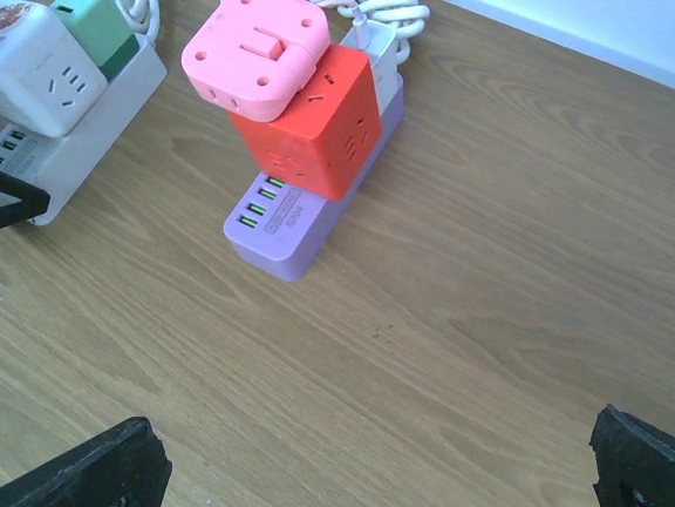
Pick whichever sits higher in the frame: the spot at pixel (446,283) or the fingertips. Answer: the spot at pixel (446,283)
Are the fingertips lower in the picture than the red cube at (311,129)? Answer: yes
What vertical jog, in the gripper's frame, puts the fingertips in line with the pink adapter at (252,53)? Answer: 0.074 m up
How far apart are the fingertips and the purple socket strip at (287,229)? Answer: 0.194 m
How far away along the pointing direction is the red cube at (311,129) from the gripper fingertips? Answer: 0.159 m
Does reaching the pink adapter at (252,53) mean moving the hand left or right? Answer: left
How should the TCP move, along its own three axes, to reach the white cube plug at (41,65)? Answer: 0.196 m left / 0.069 m up / 0.223 m forward
